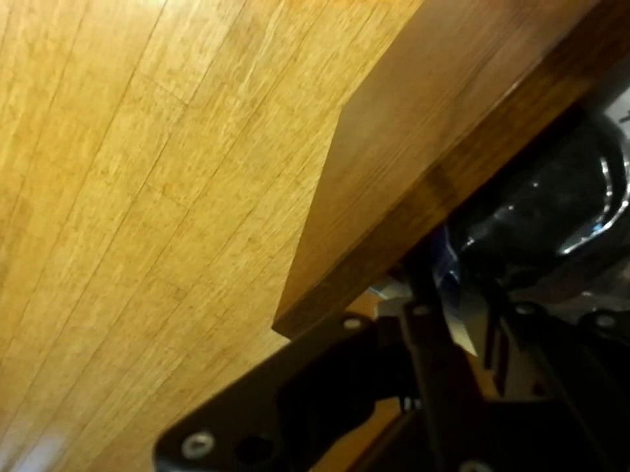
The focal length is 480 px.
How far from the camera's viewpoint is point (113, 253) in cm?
154.2

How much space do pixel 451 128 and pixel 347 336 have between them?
0.068 m

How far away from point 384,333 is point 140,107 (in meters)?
1.236

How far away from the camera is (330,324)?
0.120m

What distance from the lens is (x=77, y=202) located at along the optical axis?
4.728 feet

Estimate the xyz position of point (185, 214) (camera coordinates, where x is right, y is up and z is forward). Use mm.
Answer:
(-365, 60, 1405)

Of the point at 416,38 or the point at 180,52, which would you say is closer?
the point at 416,38

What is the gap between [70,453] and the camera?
7.892 feet

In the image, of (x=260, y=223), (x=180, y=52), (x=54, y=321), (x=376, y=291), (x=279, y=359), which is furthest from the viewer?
(x=54, y=321)

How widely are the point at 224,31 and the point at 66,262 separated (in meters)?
0.944

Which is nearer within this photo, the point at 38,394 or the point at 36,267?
the point at 36,267

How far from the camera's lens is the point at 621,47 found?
10.8cm

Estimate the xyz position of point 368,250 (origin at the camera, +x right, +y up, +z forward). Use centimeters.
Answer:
(1.8, -0.5, 15.8)

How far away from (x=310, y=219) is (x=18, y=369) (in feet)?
7.160

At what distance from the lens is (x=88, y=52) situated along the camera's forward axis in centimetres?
116.2

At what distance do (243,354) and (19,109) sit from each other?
100.0 cm

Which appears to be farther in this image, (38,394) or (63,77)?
(38,394)

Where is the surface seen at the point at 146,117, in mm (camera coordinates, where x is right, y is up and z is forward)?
(-415, 294, 1241)

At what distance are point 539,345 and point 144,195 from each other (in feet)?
4.573

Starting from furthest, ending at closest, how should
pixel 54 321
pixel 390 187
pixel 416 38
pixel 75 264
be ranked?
pixel 54 321
pixel 75 264
pixel 416 38
pixel 390 187

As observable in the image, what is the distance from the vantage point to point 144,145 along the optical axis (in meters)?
1.290

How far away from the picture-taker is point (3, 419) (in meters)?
2.286

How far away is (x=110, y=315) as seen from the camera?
1.723m
